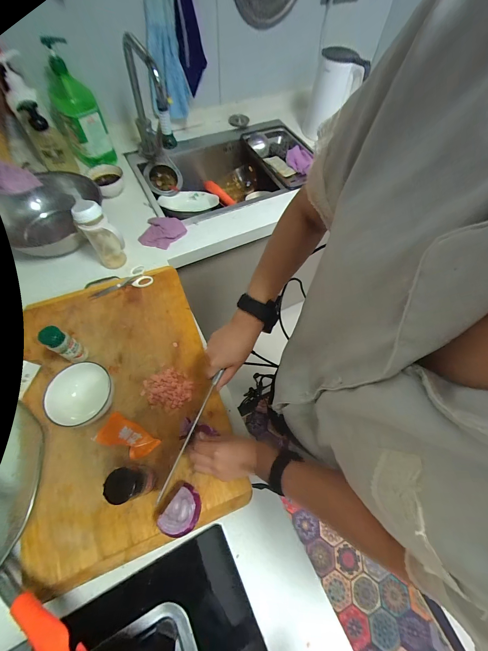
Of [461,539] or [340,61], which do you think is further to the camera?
[340,61]

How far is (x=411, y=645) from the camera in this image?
3.017 feet

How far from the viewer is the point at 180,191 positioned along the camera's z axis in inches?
35.91

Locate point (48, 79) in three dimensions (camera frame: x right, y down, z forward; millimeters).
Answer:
(-522, -657, 689)

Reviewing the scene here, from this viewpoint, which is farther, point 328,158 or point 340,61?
point 340,61

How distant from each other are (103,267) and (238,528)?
66.3cm

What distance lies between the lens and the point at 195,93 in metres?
0.802

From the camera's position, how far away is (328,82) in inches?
32.72

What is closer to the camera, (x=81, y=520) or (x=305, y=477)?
(x=305, y=477)

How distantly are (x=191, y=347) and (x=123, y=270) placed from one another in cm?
30.5

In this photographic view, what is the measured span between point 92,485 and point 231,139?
1098 mm

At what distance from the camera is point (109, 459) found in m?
0.460

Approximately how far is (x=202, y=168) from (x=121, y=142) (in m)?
0.276

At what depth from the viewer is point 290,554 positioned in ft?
1.381

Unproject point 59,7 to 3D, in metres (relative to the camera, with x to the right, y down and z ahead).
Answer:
(-0.410, -0.709, 0.575)

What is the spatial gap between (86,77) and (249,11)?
484mm

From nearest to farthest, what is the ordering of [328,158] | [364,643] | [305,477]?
[328,158]
[305,477]
[364,643]

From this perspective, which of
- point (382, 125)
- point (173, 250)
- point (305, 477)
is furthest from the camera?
point (173, 250)

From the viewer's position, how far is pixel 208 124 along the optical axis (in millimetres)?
933

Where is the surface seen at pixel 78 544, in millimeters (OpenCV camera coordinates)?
(-263, 346, 409)

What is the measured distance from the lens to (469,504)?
13.9cm

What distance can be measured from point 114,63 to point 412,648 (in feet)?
6.920

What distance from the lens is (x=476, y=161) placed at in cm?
14.6
